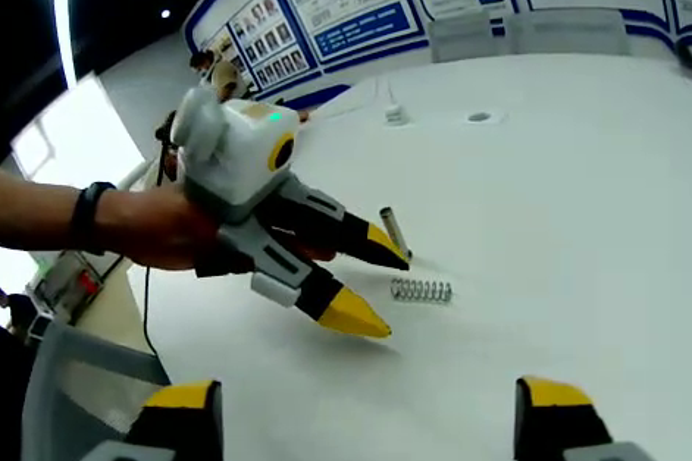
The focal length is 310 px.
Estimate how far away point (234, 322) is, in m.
0.32
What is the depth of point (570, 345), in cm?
16.9
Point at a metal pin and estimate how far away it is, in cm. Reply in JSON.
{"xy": [388, 219], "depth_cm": 26.9}
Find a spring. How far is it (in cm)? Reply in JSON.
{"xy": [404, 289], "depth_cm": 26.1}
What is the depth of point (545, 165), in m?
0.33
